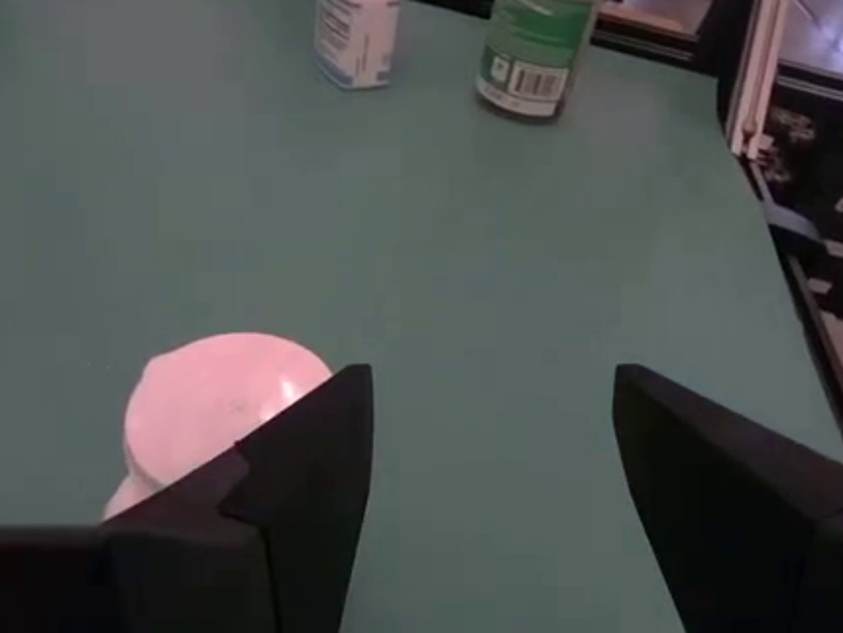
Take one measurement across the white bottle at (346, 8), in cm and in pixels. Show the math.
Real span: about 5.0 cm
Edges: (317, 6), (397, 12)
Span in pixels = sqrt((397 - 317)^2 + (12 - 6)^2) = 80 px
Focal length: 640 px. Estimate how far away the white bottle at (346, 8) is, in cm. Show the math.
Depth = focal length * real span / span in pixels = 640 * 5.0 / 80 = 40.0 cm
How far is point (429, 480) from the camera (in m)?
0.209
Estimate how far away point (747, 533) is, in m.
0.068
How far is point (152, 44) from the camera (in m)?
0.416
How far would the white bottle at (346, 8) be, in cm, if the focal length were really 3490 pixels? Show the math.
Depth = focal length * real span / span in pixels = 3490 * 5.0 / 80 = 218.1 cm
